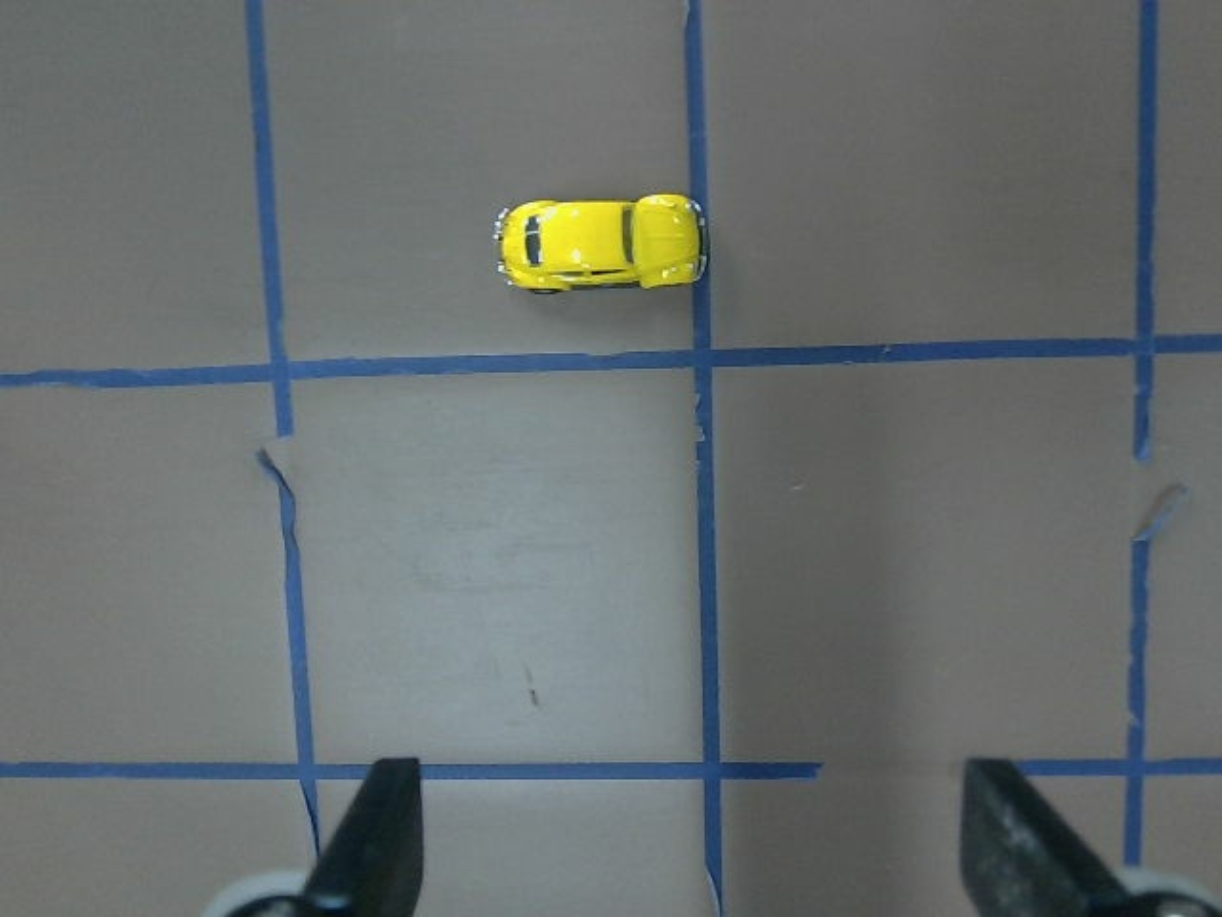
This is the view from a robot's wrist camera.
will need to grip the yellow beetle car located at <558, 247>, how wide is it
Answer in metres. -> Looks like 0.042 m.
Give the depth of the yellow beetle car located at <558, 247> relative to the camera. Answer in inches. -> 17.9 in.
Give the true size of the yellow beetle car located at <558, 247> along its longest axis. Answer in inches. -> Roughly 4.3 in at its longest.
